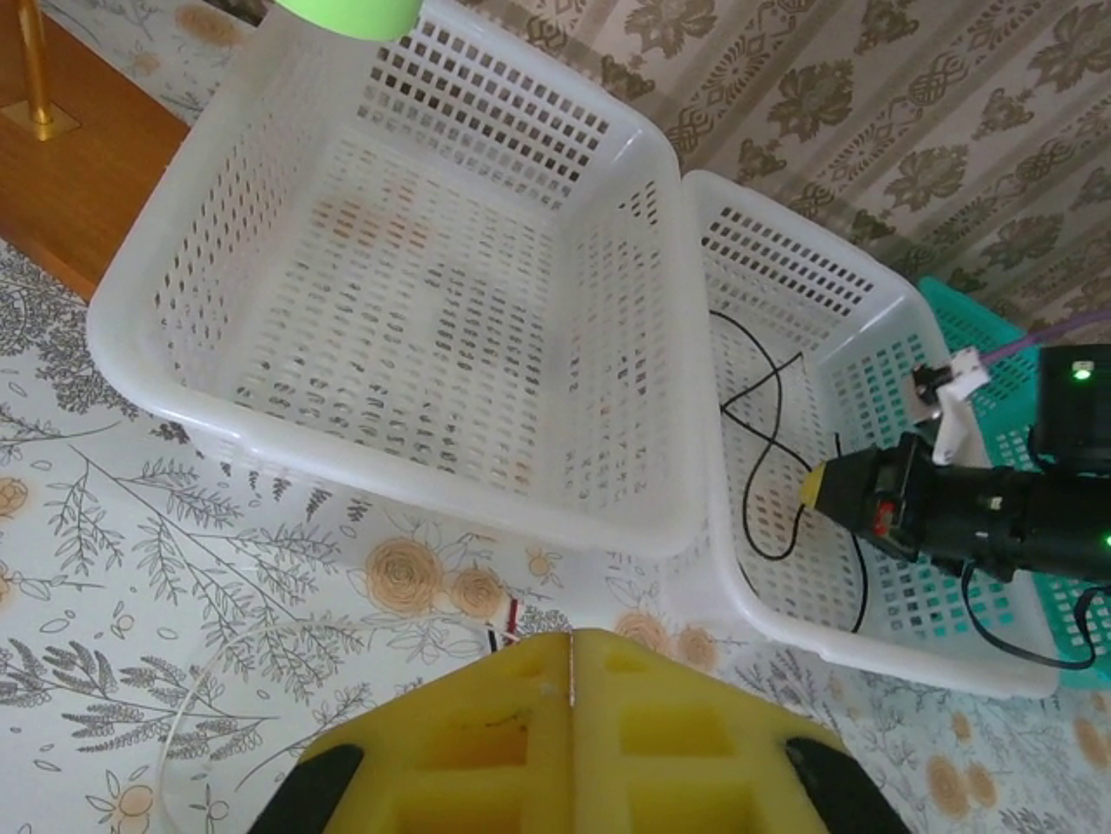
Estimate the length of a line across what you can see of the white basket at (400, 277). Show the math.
Physical size: about 27.8 cm
Edges: (158, 188), (701, 321)
Size in the image = sqrt((701 - 158)^2 + (321 - 188)^2) = 559 px
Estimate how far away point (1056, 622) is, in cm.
62.2
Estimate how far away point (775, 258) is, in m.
0.556
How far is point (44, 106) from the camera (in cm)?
34.5
